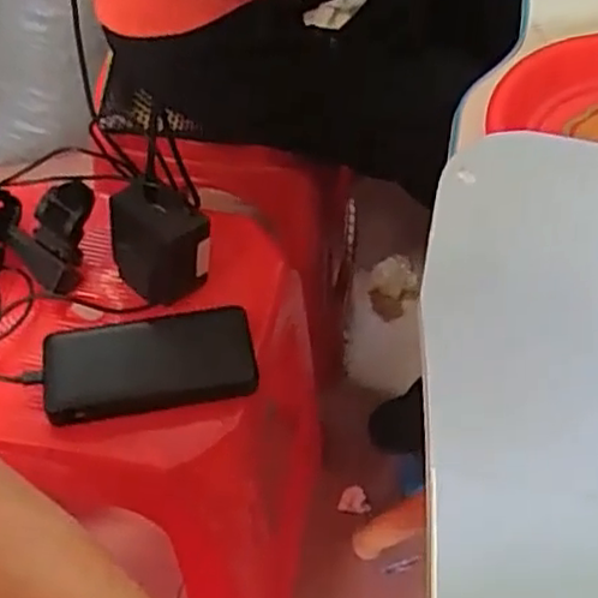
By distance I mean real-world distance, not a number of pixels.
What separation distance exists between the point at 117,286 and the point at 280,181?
0.286 meters

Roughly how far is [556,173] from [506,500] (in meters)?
0.177

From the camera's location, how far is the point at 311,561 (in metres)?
1.044

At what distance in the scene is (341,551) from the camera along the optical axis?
104.0cm

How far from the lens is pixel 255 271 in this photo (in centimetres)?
74.5

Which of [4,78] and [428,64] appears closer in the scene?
[428,64]

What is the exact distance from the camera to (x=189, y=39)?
0.713 metres

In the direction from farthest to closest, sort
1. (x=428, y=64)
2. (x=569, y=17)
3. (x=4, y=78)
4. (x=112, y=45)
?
(x=4, y=78)
(x=112, y=45)
(x=428, y=64)
(x=569, y=17)

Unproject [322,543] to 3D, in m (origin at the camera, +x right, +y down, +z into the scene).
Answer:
(0.030, 0.311, 1.046)

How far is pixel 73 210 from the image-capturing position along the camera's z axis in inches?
25.34

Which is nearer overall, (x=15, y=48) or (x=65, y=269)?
(x=65, y=269)

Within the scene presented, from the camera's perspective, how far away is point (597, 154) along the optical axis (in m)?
0.420

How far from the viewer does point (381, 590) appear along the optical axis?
3.339 feet

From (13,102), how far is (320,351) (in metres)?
0.680

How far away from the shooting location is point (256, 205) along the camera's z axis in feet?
3.034

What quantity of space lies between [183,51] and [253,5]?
0.087 metres

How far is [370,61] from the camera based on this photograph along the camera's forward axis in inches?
27.89

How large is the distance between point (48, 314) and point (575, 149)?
43.7 cm

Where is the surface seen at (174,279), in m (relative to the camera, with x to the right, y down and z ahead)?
(-0.102, -0.017, 0.665)

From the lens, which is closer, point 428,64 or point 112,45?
point 428,64

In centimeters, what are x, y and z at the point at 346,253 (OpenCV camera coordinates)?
(6.9, -6.6, 117.5)

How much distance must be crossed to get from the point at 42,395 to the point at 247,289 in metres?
0.218

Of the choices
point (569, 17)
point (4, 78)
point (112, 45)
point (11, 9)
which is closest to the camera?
point (569, 17)
